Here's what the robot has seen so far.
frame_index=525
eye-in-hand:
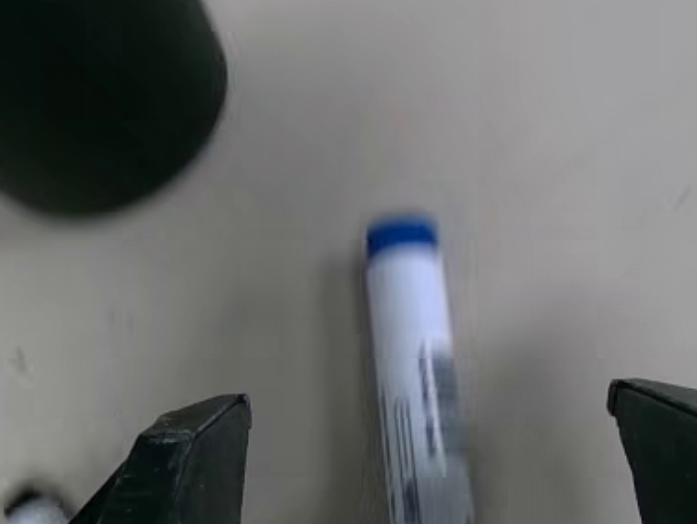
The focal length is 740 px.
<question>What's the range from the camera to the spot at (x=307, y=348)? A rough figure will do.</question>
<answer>approximately 0.13 m</answer>
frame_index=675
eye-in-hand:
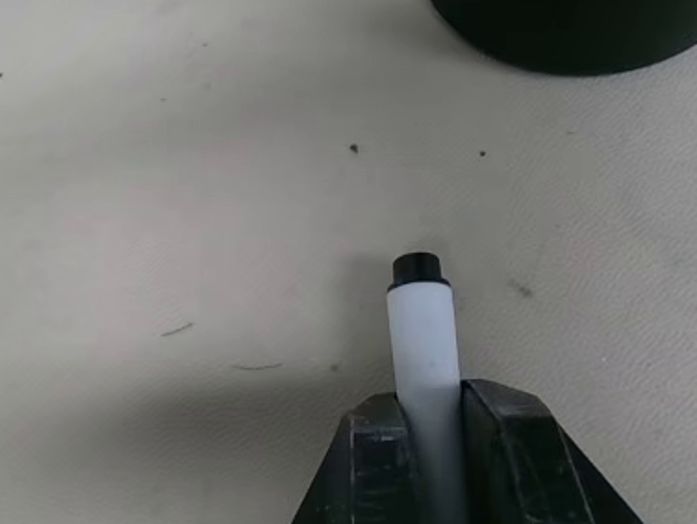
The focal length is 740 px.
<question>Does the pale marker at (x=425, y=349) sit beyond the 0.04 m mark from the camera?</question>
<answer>yes</answer>
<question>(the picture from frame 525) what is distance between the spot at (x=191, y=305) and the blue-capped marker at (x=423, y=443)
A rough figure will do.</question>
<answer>approximately 0.05 m</answer>
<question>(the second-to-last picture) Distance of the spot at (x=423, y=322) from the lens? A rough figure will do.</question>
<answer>approximately 0.12 m</answer>
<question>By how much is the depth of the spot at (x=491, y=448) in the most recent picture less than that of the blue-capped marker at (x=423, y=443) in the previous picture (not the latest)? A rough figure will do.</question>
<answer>0.03 m</answer>
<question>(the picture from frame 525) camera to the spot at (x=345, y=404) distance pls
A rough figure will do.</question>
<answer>approximately 0.12 m</answer>
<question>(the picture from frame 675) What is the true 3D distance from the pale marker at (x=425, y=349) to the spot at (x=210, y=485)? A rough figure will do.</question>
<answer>approximately 0.04 m</answer>
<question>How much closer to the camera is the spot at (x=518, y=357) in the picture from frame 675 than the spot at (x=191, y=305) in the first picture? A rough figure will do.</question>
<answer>0.03 m</answer>
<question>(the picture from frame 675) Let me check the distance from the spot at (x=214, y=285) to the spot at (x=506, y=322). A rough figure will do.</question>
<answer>approximately 0.05 m</answer>
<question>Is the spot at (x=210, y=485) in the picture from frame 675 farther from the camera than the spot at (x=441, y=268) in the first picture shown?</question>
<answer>no</answer>
